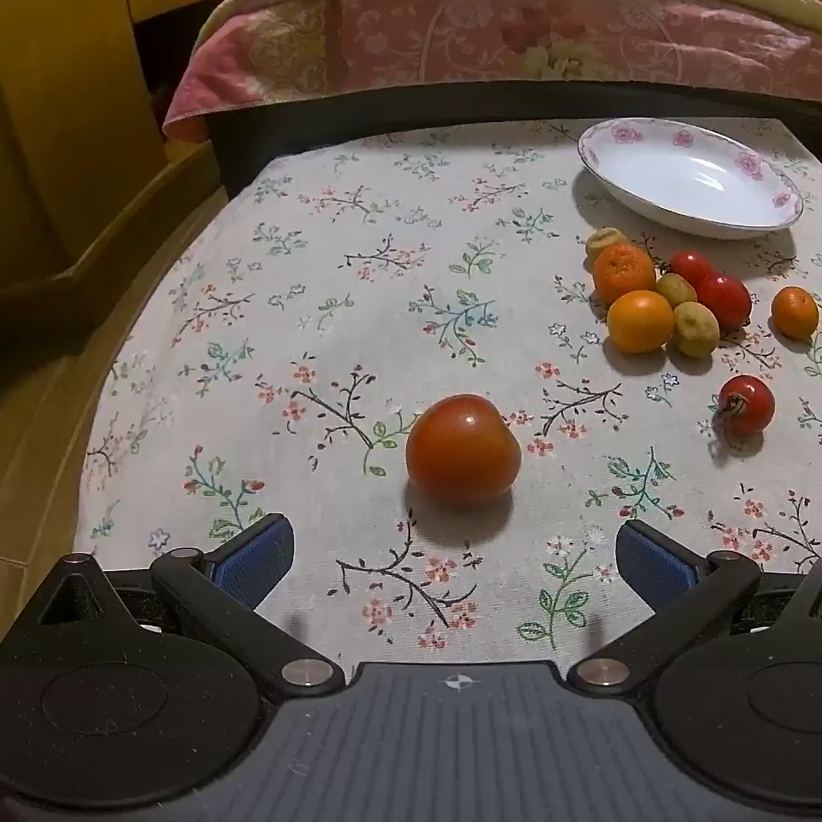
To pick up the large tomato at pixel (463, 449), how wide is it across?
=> About 4.0 centimetres
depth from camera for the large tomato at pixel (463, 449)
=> About 17.7 centimetres
